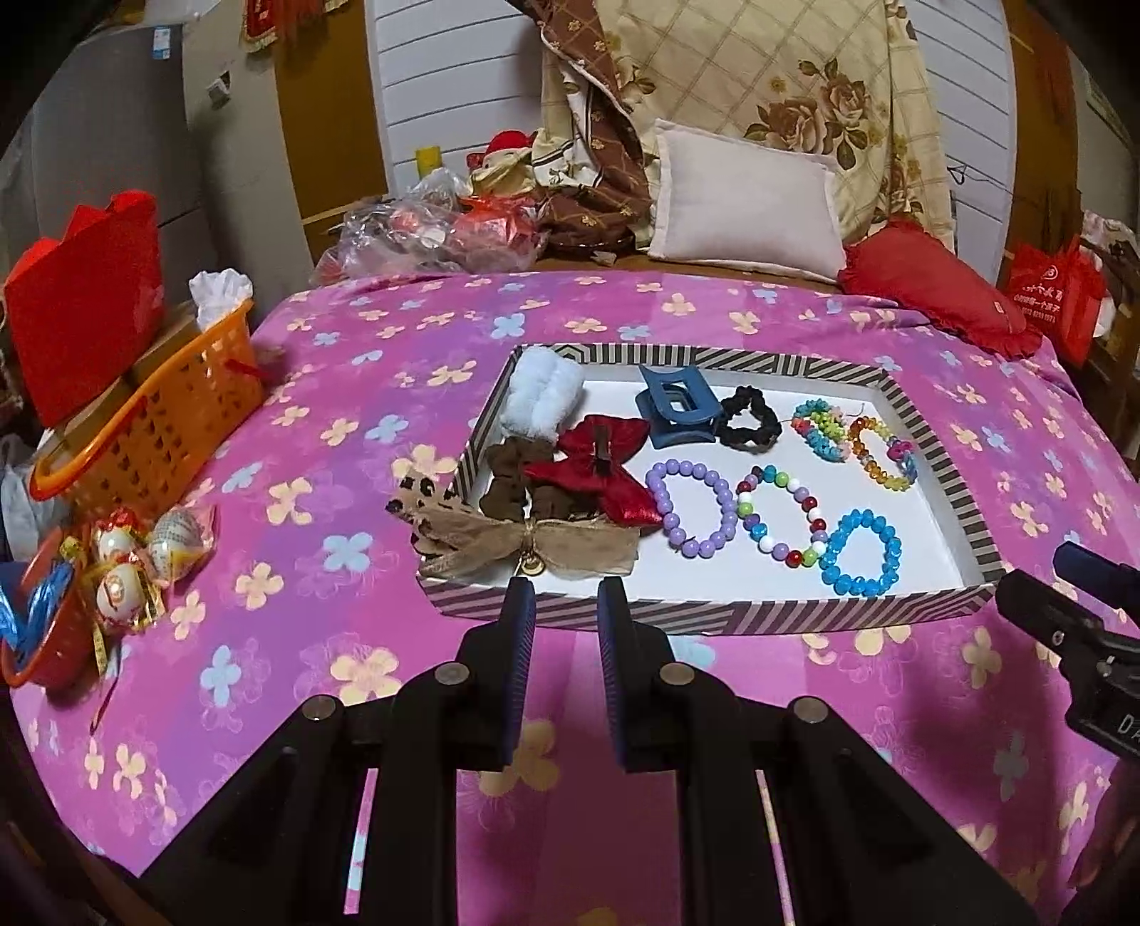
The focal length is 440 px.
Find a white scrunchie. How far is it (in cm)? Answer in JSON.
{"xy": [540, 401], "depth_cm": 29.0}
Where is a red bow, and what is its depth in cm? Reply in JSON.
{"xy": [606, 471], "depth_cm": 24.6}
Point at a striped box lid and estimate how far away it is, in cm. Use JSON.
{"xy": [713, 618], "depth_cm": 18.5}
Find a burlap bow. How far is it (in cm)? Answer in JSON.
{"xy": [528, 549], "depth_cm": 22.1}
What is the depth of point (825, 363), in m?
0.318
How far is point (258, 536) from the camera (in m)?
0.266
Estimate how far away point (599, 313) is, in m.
0.481
